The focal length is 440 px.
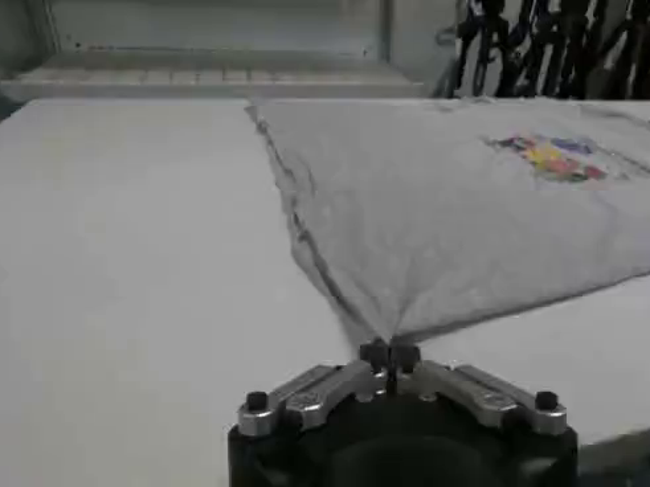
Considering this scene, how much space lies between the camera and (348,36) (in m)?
1.210

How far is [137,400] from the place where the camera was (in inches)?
9.39

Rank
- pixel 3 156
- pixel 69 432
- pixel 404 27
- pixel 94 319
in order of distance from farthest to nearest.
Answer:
1. pixel 404 27
2. pixel 3 156
3. pixel 94 319
4. pixel 69 432

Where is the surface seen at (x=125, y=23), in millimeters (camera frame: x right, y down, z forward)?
(-481, -534, 1103)

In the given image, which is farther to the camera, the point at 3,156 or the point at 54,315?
the point at 3,156

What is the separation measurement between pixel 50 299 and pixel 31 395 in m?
0.077

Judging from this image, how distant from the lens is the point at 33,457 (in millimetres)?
215

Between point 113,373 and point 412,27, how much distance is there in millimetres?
1245

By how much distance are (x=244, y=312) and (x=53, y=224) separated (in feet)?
0.656

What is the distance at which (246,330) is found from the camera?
28.0cm

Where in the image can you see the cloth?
(466, 225)

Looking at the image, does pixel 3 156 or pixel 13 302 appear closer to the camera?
pixel 13 302

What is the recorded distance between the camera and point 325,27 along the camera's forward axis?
1183mm

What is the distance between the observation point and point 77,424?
0.228m

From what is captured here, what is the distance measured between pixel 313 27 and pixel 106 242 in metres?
1.014

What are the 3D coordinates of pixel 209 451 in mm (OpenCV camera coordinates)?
(-55, 101, 215)

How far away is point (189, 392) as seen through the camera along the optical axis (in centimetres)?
24.3

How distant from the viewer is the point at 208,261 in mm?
339
